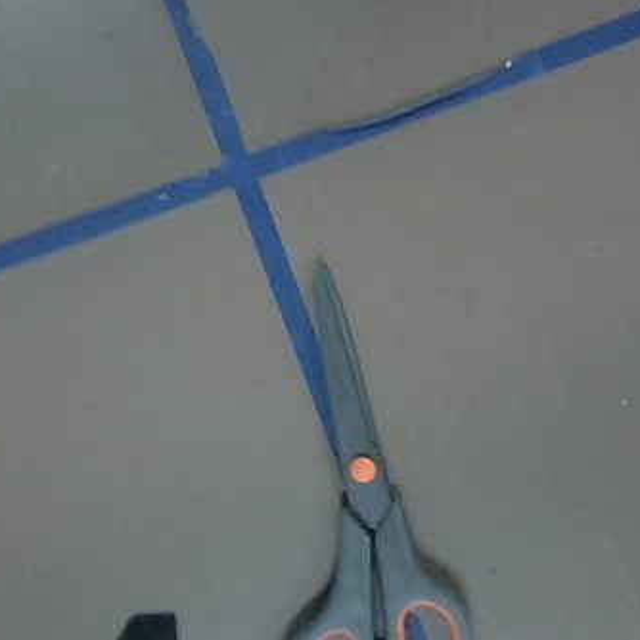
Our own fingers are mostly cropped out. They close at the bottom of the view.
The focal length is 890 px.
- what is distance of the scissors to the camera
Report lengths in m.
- 0.349 m
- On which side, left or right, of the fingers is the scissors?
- left
